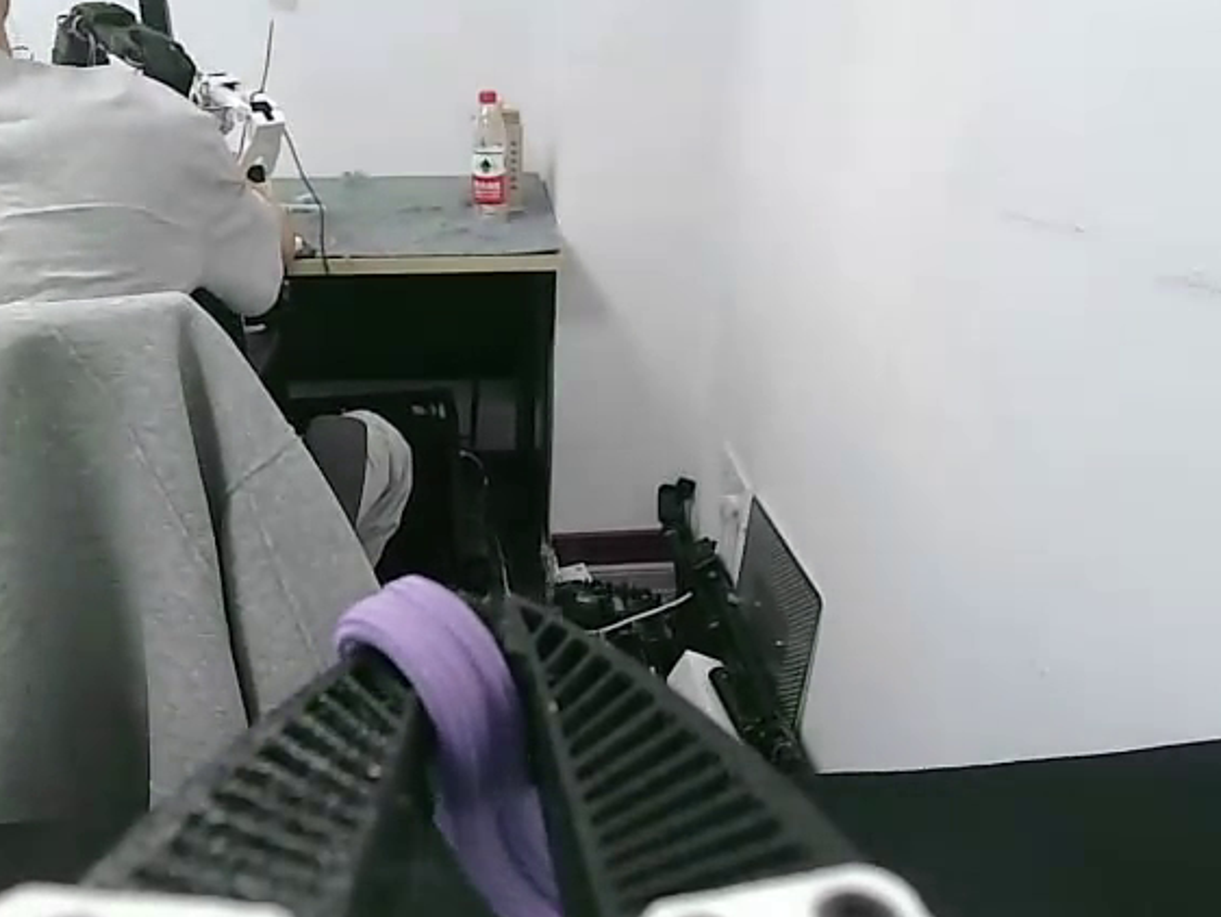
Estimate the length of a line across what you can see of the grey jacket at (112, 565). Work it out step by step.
Real size ≈ 34.6 cm
Edges: (96, 302), (127, 805)
Size in the image = √((127 − 96)² + (805 − 302)²) = 504 px
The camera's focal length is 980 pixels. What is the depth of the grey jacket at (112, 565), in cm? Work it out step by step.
Distance = focal length × real size ÷ size in the image = 980 × 34.6 ÷ 504 = 67.3 cm
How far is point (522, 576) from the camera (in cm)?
194.9
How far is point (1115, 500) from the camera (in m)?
0.685
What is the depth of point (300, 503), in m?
0.629
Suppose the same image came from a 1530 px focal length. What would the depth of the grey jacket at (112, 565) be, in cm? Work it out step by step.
Distance = focal length × real size ÷ size in the image = 1530 × 34.6 ÷ 504 = 105.0 cm
